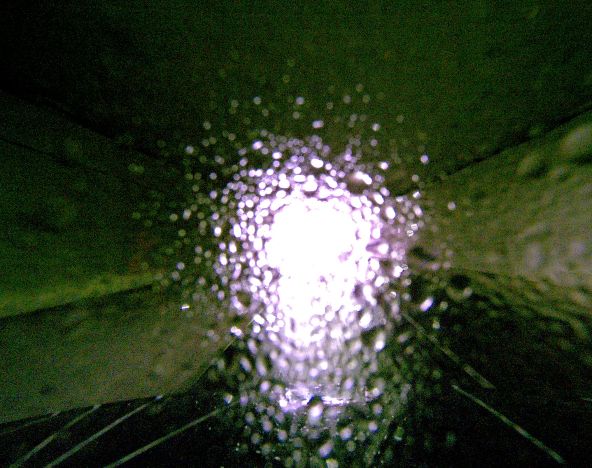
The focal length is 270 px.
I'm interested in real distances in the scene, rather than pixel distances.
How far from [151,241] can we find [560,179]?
14217 millimetres

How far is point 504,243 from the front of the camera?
398 inches

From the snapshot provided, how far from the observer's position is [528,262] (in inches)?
348

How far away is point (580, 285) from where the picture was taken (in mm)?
6840

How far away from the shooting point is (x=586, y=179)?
689 cm

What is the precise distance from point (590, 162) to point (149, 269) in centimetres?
1454

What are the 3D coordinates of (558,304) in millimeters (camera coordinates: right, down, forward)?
(6573, 1759, 5947)

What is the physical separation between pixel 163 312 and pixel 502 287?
10.7m

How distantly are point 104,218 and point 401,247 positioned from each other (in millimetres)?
21959

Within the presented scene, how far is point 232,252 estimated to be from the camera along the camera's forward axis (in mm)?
19952

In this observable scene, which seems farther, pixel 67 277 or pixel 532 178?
pixel 532 178

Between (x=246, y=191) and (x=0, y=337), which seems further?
(x=246, y=191)

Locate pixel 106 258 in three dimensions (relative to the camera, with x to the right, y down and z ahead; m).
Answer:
(-5.64, 0.77, 8.52)

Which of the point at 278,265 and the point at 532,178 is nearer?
the point at 532,178

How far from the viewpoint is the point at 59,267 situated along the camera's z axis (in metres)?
7.09

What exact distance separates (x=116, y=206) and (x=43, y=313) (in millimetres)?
3650

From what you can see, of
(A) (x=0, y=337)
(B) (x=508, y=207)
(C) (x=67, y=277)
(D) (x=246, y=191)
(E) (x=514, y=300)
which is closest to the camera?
(A) (x=0, y=337)

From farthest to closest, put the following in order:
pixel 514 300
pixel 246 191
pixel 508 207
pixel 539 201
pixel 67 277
1. pixel 246 191
2. pixel 508 207
3. pixel 539 201
4. pixel 67 277
5. pixel 514 300

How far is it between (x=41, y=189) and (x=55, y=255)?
156 cm

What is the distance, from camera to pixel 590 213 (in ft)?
22.0

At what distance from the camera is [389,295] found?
8.63 m

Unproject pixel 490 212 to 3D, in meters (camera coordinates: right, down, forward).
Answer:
(8.64, -0.95, 11.06)

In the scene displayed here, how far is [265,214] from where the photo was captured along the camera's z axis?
1245 inches
